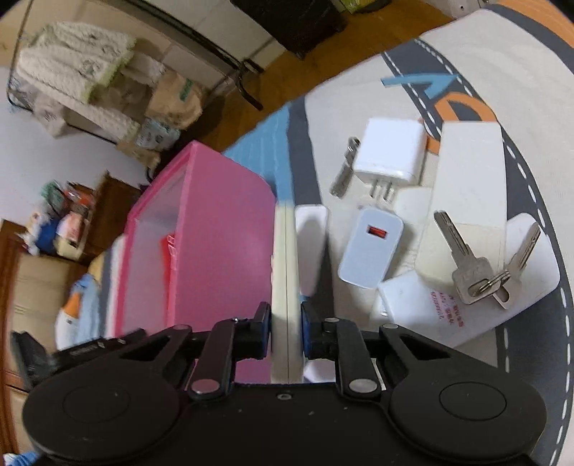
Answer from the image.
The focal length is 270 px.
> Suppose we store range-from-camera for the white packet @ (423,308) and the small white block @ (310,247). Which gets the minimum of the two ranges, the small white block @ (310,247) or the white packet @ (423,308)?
the white packet
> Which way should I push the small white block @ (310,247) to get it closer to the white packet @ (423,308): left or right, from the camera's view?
right
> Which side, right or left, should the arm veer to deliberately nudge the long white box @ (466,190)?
right
